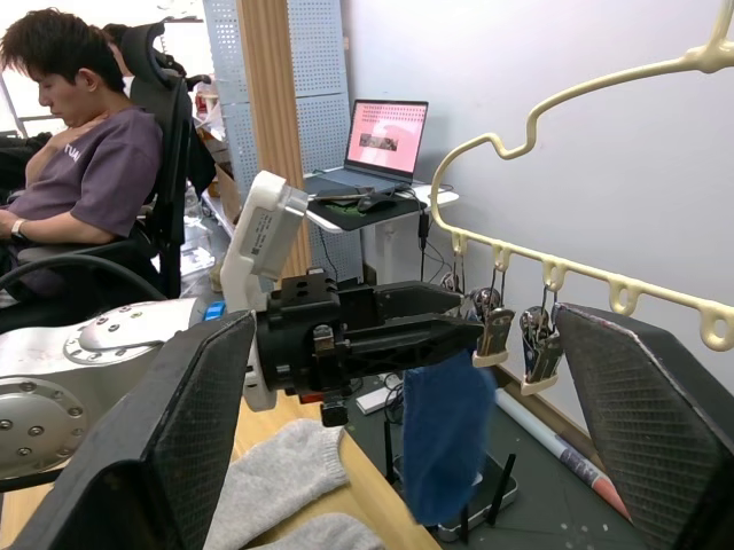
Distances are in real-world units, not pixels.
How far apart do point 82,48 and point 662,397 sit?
1.35m

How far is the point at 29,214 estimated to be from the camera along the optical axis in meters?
1.09

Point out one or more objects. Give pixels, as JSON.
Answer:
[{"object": "blue sock", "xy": [442, 431]}]

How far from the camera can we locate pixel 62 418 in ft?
0.65

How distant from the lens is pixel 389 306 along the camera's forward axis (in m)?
0.25

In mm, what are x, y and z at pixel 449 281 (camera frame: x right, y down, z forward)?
(50, 5, 278)

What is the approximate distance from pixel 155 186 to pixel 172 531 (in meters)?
1.30

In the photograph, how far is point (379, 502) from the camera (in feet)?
1.31

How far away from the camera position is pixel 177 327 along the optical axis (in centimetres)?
21.7

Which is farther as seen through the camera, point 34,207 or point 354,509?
point 34,207

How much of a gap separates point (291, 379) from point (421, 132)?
125.2 cm

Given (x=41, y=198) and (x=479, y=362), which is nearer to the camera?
(x=479, y=362)

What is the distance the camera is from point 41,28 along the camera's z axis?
3.292 feet

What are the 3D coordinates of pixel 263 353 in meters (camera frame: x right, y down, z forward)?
(-0.049, 0.038, 0.209)

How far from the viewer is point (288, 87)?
465 mm

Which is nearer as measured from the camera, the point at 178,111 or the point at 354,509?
the point at 354,509

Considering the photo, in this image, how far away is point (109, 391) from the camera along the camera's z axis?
0.665 feet

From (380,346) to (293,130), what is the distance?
1.144 ft
